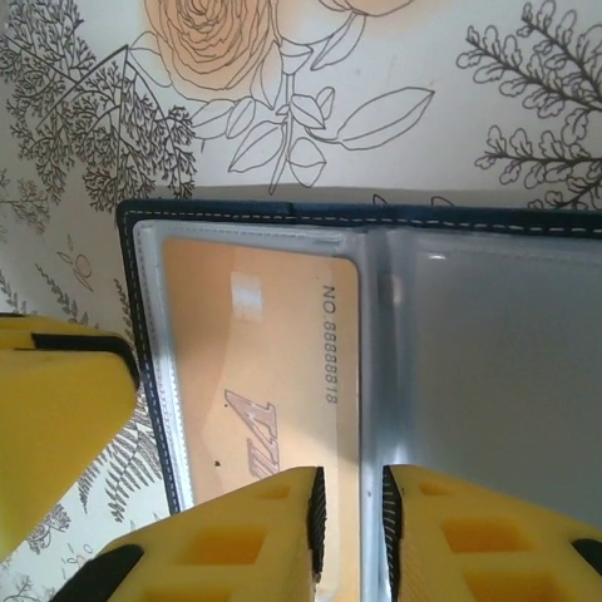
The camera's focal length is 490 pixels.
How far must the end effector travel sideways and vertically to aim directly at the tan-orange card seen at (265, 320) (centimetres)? 1.9 left, then 2.2 up
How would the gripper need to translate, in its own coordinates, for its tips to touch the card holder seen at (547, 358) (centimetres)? 3.3 right, then 2.8 up, then 0.2 forward
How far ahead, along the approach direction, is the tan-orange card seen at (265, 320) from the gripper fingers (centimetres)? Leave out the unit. 2.7
